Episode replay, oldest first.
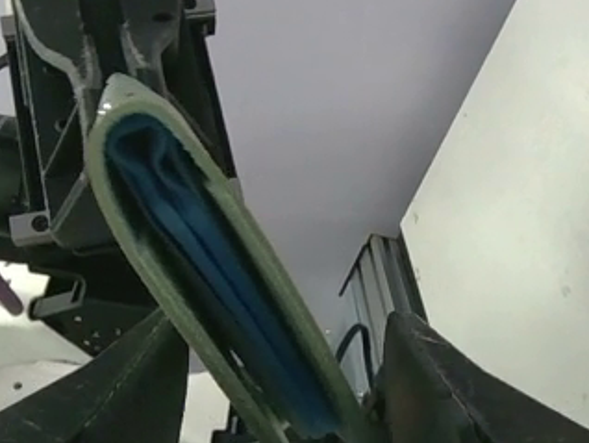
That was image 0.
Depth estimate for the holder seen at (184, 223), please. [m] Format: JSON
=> {"estimate_m": 0.112}
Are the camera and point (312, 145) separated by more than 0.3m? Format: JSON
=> {"estimate": true}
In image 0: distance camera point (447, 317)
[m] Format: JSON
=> {"estimate_m": 0.587}
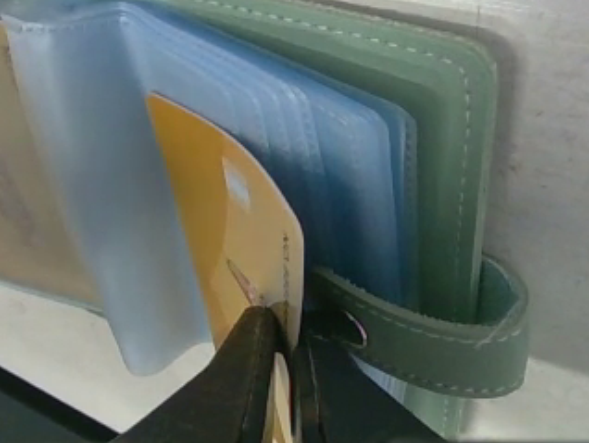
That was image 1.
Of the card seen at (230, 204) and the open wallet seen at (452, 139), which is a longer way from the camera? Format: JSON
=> {"estimate": "card"}
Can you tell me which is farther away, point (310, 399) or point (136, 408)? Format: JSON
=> {"estimate": "point (136, 408)"}
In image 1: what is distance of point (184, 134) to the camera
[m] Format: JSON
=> {"estimate_m": 0.140}
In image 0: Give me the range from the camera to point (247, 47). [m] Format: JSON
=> {"estimate_m": 0.712}
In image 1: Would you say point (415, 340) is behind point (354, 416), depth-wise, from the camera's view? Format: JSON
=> {"estimate": true}
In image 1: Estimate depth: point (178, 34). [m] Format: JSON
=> {"estimate_m": 0.124}
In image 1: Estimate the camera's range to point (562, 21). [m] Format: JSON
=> {"estimate_m": 0.093}
